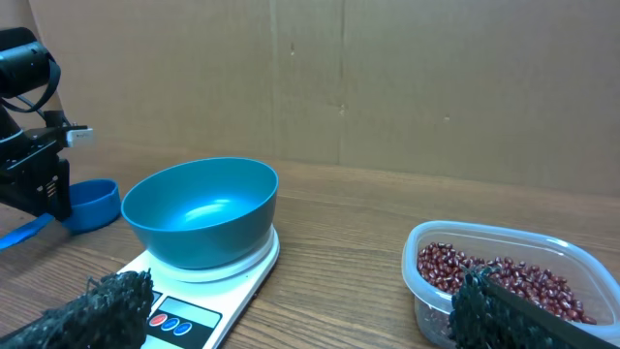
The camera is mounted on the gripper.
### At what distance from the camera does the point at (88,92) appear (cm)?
84

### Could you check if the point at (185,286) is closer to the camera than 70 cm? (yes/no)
Yes.

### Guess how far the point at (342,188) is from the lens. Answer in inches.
22

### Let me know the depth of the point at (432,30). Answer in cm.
52

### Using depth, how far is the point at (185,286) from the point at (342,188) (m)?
0.32

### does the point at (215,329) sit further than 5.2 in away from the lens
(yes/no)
Yes.

